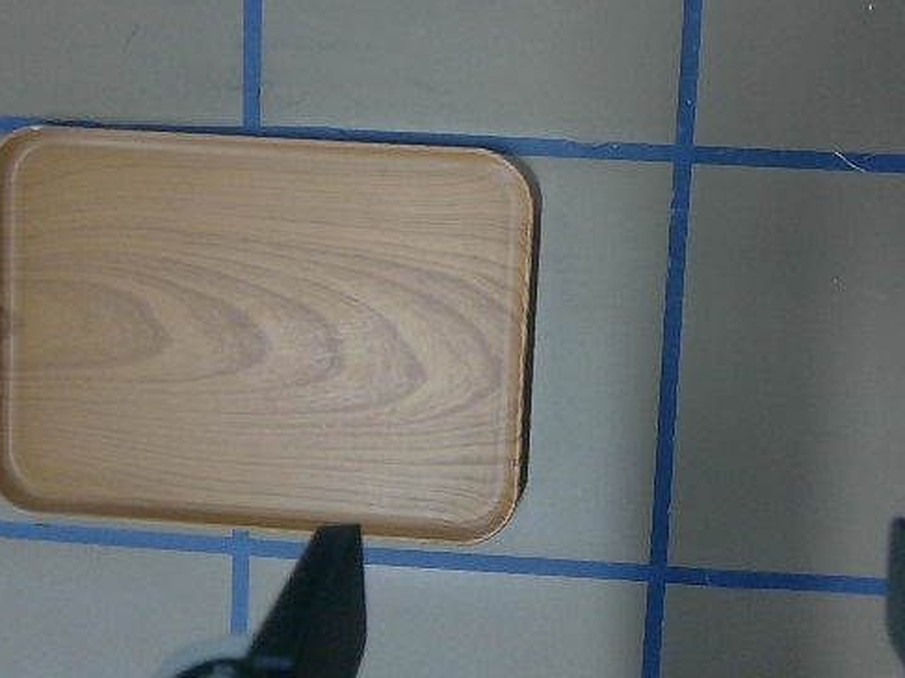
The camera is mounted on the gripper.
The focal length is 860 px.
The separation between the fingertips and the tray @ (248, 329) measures 38.5 centimeters.
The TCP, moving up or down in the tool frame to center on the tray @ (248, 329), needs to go 3.5 centimeters down.
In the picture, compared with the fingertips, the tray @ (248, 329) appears higher.
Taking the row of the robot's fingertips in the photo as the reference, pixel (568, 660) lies below it.
